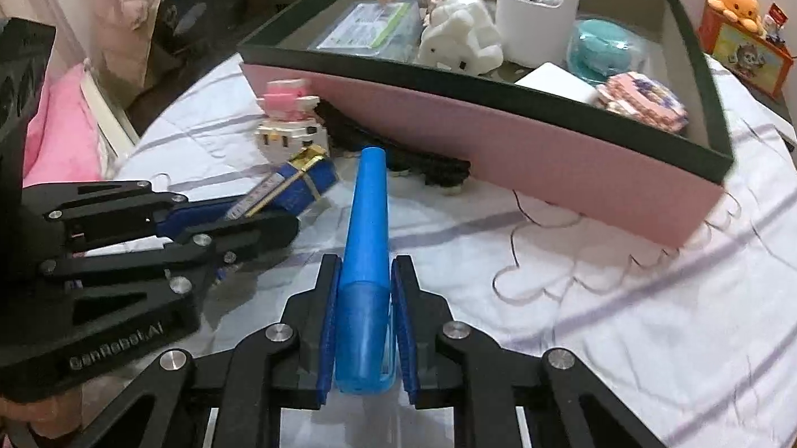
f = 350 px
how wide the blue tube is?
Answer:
Approx. 0.6 inches.
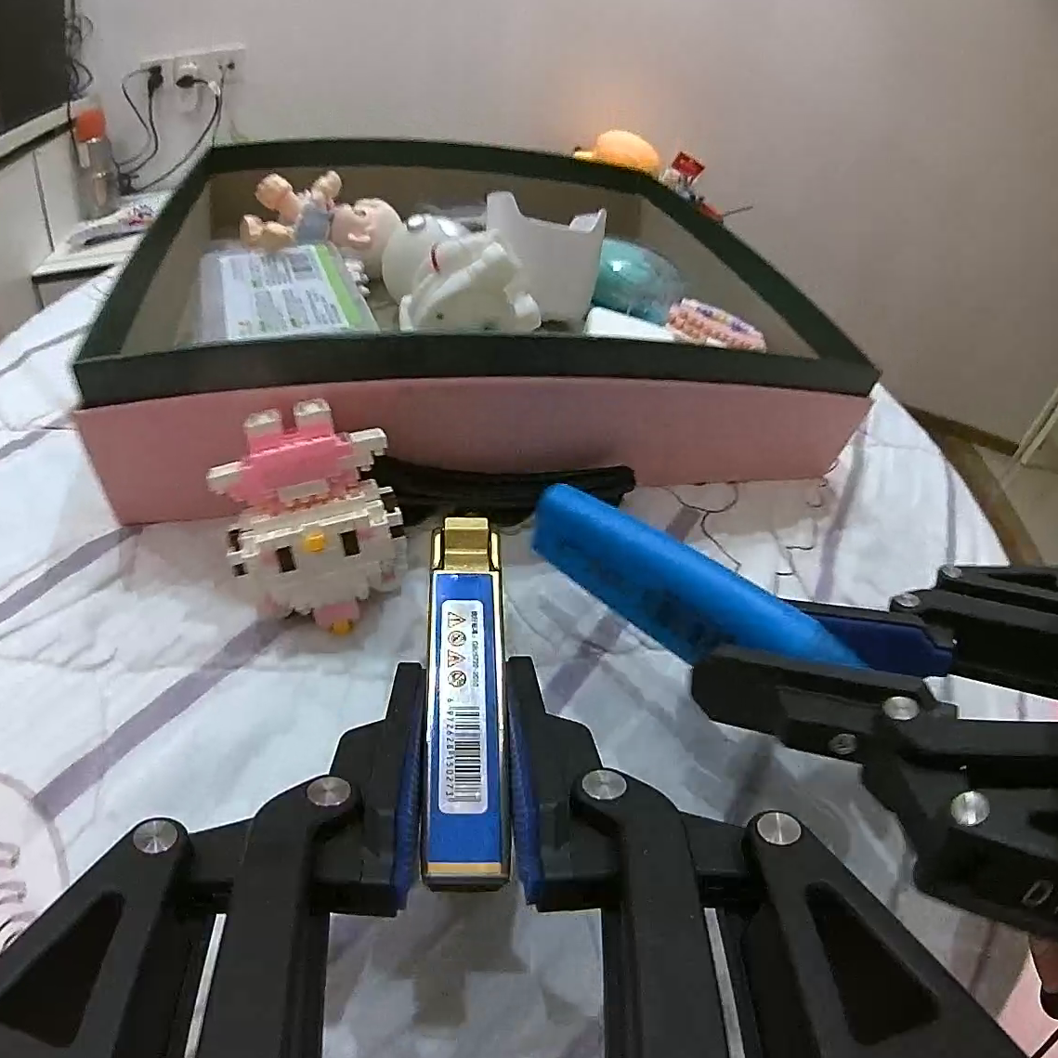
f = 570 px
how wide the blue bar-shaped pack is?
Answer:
Approx. 0.6 inches.
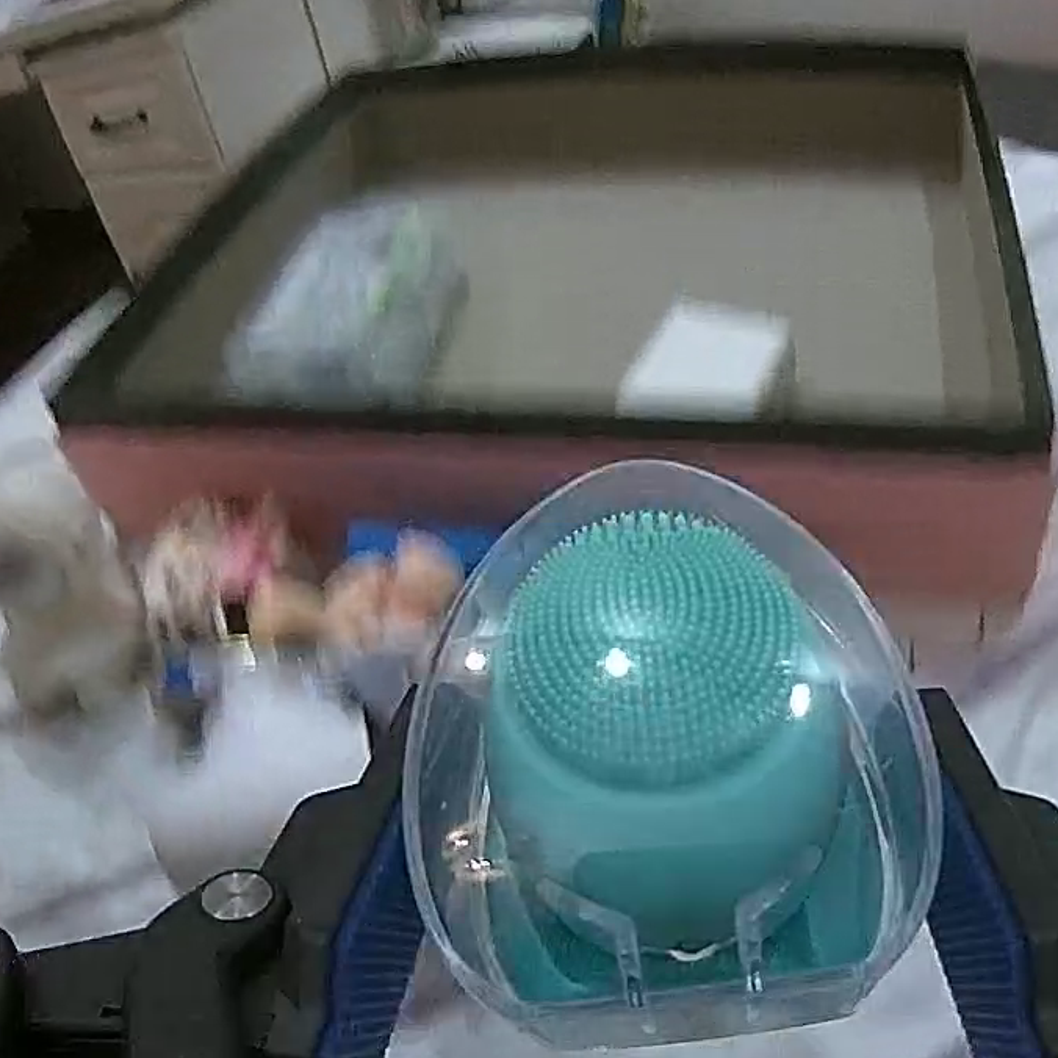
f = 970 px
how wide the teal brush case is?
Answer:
Approx. 2.3 inches.
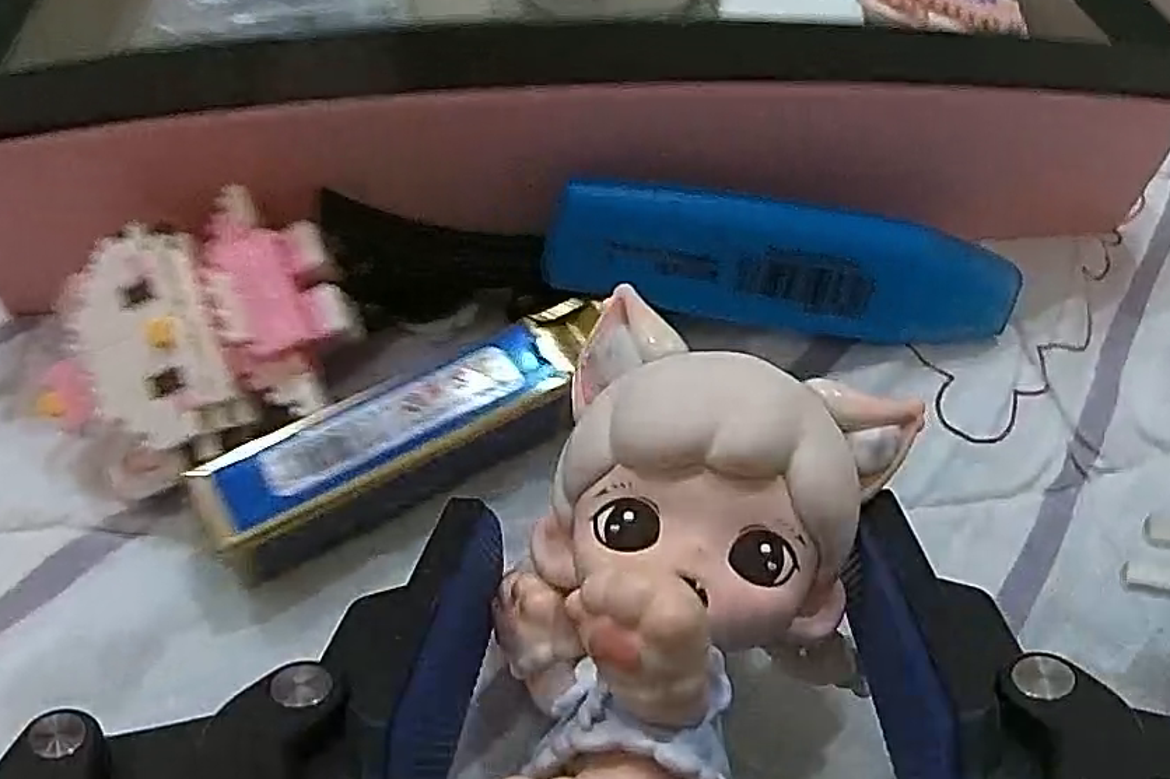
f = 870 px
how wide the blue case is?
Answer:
Approx. 1.0 inches.
